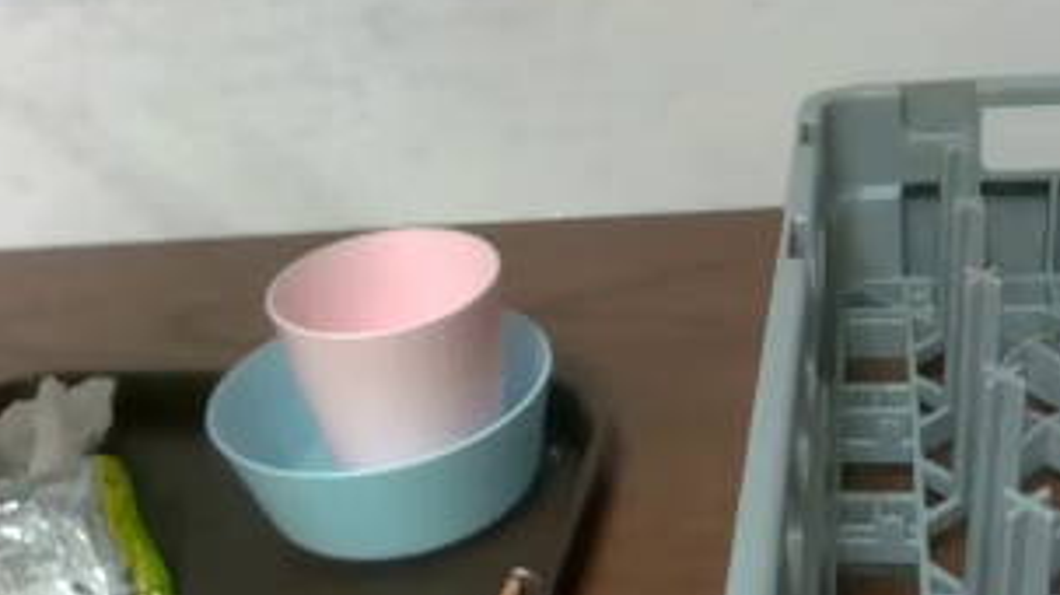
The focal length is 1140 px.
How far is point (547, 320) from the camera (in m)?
0.523
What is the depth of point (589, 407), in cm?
44.7
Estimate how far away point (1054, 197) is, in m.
0.463
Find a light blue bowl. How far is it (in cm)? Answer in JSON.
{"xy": [362, 512], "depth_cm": 36.0}
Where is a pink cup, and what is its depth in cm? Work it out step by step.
Location: (362, 362)
Endpoints: (299, 375), (498, 309)
Size in pixels = √((498 - 299)² + (375 - 309)²) = 210 px
True size ≈ 6.5 cm
Distance from the camera = focal length · true size / size in pixels = 1140 · 6.5 / 210 = 35.3 cm
